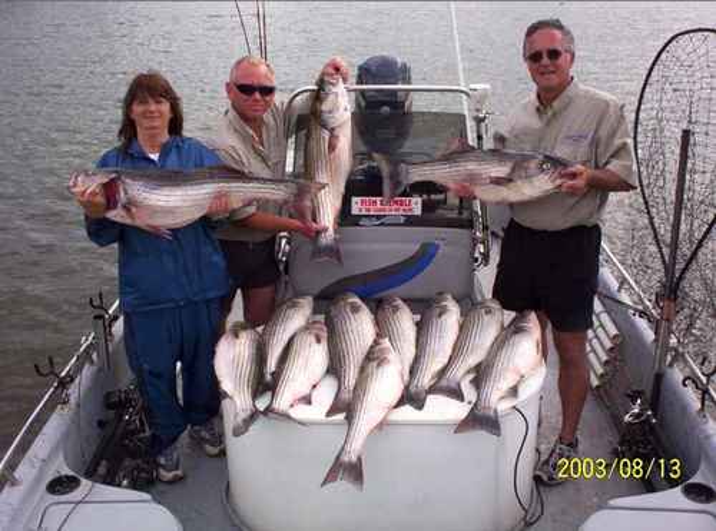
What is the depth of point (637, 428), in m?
4.03
